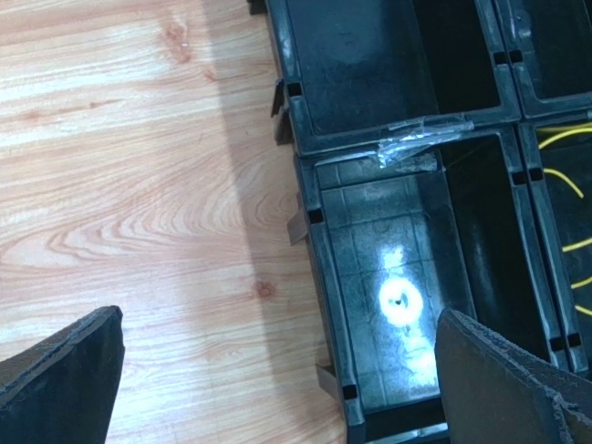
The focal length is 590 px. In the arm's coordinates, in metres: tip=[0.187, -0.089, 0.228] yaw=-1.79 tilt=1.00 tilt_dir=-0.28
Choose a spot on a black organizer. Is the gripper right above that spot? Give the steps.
Black organizer: pixel (453, 19)
Where the gripper would land: (250, 321)
Error right in the picture ≈ 0.113 m
Error up in the picture ≈ 0.175 m
Picture right, in the arm's axes = (cos(yaw), sin(yaw)) = (cos(-1.79), sin(-1.79)) = (-0.217, -0.976)
Picture up, in the arm's axes = (-sin(yaw), cos(yaw)) = (0.976, -0.217)
Move = error right × picture right + error up × picture up = 0.113 × (-0.217, -0.976) + 0.175 × (0.976, -0.217) = (0.146, -0.148) m
New position = tip + move = (0.187, -0.089) + (0.146, -0.148) = (0.333, -0.237) m
Length of the move = √(0.146² + (-0.148)²) = 0.208 m
Lined up (within 0.02 m)? 0.208 ≥ 0.02, so no
